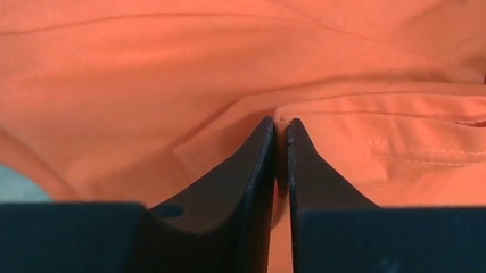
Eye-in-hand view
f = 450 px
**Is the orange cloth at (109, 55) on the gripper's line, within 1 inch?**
no

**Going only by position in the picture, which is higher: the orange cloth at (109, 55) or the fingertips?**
the orange cloth at (109, 55)

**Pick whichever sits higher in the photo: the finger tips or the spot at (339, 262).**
the finger tips

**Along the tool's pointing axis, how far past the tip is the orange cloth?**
~1.4 inches

